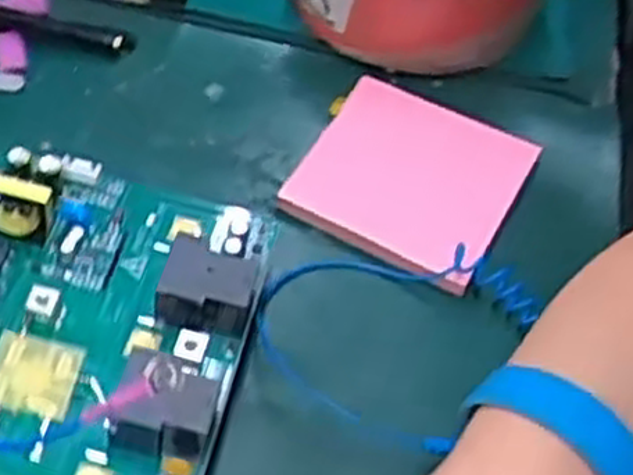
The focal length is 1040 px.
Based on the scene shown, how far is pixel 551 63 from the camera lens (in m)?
0.508

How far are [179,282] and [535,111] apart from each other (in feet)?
0.693

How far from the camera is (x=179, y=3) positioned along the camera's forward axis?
500mm

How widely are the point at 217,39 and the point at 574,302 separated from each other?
21.9cm

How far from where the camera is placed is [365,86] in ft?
1.596

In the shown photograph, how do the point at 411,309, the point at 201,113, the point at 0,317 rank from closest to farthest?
the point at 0,317, the point at 411,309, the point at 201,113

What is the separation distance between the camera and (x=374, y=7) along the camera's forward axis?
18.71 inches

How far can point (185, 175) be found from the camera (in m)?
0.456

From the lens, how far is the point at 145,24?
495mm

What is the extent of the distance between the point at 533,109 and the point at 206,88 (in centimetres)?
15.1

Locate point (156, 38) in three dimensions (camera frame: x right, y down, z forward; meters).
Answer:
(-0.076, -0.095, 0.491)

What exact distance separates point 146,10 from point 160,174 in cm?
9.3

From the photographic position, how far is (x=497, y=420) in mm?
334

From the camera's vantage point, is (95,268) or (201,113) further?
(201,113)

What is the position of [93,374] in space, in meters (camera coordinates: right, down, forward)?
(-0.076, 0.047, 0.350)

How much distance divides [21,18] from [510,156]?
0.766ft

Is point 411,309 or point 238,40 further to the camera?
point 238,40

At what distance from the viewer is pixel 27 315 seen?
35.7cm

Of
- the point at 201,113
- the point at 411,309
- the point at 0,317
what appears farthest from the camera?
the point at 201,113

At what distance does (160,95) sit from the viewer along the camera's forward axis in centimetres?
47.7

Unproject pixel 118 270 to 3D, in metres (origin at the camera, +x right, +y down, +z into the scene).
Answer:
(-0.073, 0.012, 0.377)

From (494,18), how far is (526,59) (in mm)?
33

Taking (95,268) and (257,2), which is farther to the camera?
(257,2)
